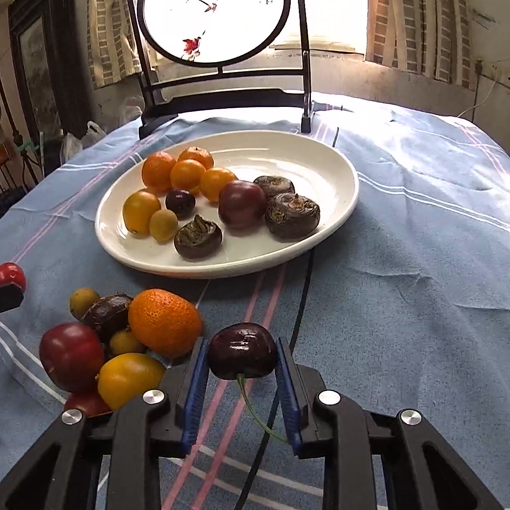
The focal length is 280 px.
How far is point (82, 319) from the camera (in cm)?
14.9
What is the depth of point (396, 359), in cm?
14.2
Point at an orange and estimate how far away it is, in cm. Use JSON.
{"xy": [164, 321], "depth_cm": 14.2}
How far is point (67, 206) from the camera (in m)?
0.336
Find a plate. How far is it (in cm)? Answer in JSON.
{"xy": [321, 174], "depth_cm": 27.0}
